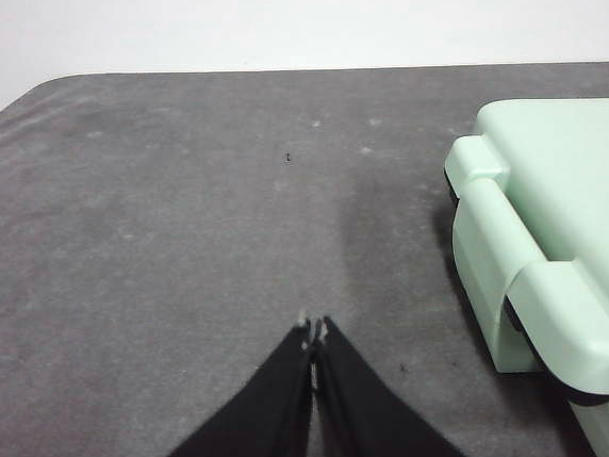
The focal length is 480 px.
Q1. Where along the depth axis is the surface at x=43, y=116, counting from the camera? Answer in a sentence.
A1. The camera is 56.5 cm from the surface at x=43, y=116.

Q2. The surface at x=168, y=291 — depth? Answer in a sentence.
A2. I'd say 31.0 cm.

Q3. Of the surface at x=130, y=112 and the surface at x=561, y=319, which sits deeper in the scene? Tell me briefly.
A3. Farther: the surface at x=130, y=112

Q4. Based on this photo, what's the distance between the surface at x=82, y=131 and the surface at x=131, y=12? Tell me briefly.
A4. Straight line: 21.6 cm.

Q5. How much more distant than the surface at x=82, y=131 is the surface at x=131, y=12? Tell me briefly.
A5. About 11.7 cm further away.

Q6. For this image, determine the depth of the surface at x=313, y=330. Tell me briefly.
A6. 11.5 cm from the camera.

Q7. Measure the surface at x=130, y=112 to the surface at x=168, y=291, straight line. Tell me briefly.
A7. Estimated: 33.1 cm.

